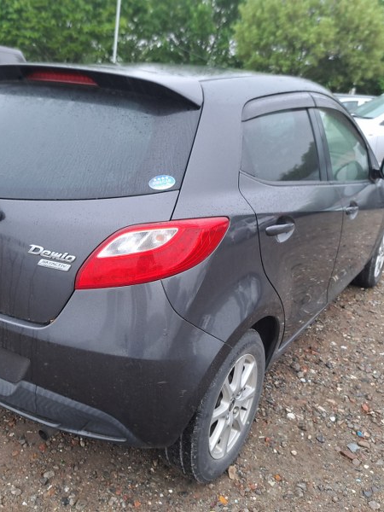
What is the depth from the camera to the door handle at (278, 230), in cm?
159.7
